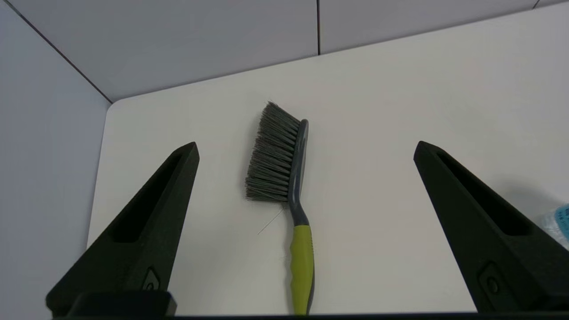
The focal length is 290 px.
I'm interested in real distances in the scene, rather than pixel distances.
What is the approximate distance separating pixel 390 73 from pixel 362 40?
0.084 meters

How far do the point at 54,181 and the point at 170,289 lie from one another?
21.5 centimetres

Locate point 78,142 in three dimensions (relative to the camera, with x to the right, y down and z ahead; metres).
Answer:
(-0.325, -0.033, 0.438)

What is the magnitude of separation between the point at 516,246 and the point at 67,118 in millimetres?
535

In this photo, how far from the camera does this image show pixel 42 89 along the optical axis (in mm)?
393

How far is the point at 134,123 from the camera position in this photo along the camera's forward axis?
50.7 centimetres

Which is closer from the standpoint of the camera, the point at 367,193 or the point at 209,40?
the point at 367,193

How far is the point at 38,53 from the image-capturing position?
1.298ft

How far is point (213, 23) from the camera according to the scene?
42.7 cm

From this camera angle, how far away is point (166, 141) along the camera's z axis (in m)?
0.481

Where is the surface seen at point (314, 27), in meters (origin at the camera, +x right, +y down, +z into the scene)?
(0.043, -0.224, 0.468)

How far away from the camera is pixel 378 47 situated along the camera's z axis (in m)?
0.516

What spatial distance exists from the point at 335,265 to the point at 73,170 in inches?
15.74

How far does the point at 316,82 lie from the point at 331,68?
4.0cm

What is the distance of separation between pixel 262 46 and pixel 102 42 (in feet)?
0.792

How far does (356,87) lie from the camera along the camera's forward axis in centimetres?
48.1

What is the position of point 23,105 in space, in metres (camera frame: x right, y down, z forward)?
(-0.337, -0.075, 0.360)

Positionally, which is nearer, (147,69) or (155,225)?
(155,225)

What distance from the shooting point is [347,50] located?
52.4 centimetres

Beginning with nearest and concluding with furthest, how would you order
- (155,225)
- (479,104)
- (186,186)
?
(155,225)
(186,186)
(479,104)

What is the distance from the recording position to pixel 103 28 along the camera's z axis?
403 mm

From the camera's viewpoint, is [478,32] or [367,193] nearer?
[367,193]

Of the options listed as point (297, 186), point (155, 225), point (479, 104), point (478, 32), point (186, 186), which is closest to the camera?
point (155, 225)
